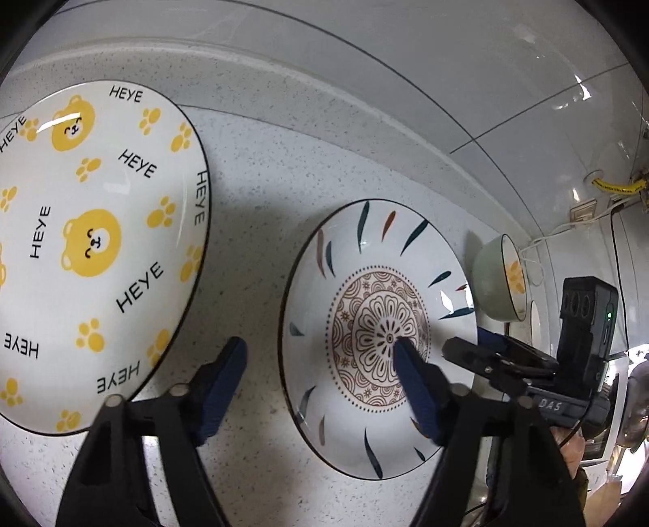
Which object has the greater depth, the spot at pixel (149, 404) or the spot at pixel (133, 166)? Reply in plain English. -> For the spot at pixel (149, 404) versus the spot at pixel (133, 166), the deeper object is the spot at pixel (133, 166).
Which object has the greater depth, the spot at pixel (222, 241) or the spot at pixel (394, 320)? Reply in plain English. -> For the spot at pixel (222, 241) versus the spot at pixel (394, 320), the deeper object is the spot at pixel (394, 320).
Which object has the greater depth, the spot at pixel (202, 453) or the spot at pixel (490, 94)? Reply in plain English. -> For the spot at pixel (202, 453) versus the spot at pixel (490, 94), the deeper object is the spot at pixel (490, 94).
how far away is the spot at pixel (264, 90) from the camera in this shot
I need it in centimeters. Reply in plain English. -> From the lens, the spot at pixel (264, 90) is about 15 centimetres away.
